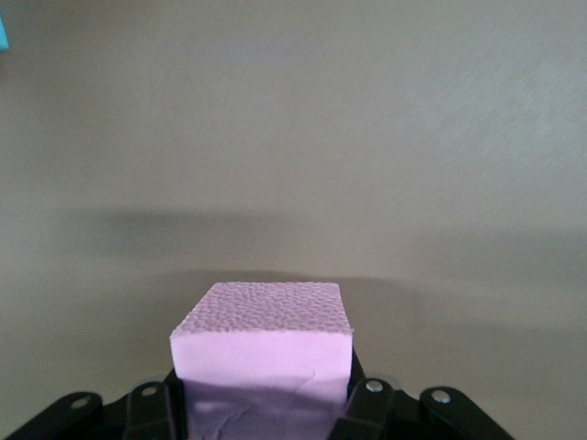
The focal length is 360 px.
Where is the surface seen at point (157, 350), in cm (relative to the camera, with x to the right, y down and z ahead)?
(-9.8, 9.2, 25.0)

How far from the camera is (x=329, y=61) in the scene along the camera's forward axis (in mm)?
209

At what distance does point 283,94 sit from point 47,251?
0.199 metres

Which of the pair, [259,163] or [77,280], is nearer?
[259,163]

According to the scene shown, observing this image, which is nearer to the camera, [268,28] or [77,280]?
[268,28]

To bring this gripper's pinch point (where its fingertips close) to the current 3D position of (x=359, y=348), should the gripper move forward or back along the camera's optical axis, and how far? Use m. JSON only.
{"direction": "forward", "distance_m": 0.069}

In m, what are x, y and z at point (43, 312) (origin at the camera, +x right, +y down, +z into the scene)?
(-0.184, 0.066, 0.257)

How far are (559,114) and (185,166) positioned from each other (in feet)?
0.735

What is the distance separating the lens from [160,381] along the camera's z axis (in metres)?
0.118

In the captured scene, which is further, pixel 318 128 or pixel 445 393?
pixel 318 128

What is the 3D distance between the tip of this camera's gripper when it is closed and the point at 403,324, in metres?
0.102

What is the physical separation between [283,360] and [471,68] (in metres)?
0.190

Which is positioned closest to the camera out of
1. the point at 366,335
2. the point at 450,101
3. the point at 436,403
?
the point at 436,403

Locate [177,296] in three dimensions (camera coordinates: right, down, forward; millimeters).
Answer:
(-81, 51, 242)

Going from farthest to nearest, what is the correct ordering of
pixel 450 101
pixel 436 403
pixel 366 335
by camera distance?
pixel 366 335
pixel 450 101
pixel 436 403

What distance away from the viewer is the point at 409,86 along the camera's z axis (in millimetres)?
206

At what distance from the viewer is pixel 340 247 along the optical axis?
0.224 metres

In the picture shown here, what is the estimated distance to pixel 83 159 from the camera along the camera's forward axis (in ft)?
0.776

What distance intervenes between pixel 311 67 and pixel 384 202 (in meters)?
0.092

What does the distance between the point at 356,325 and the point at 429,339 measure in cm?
4.7

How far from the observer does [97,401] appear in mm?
106

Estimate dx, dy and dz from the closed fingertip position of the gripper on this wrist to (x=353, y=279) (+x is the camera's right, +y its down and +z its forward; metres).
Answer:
(0.048, -0.023, 0.063)

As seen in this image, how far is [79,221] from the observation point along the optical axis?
243 mm

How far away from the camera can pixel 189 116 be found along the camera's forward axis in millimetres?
224

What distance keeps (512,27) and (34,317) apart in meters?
0.366

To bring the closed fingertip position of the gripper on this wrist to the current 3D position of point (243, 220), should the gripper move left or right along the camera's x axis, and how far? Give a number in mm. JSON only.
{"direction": "left", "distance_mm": 23}

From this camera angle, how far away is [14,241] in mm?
251
